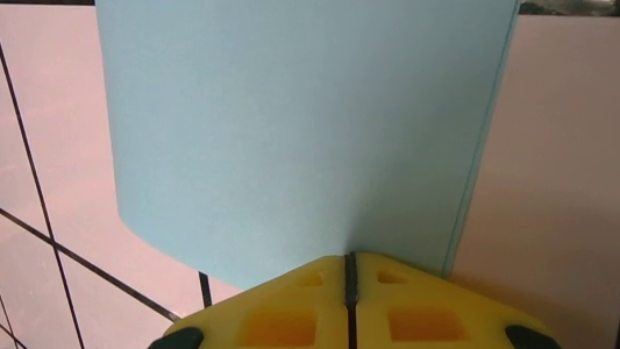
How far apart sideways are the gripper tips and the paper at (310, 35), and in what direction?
0.8 cm left
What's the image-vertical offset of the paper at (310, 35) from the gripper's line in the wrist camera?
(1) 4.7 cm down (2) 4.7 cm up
2
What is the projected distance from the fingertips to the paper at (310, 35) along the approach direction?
1.3 cm
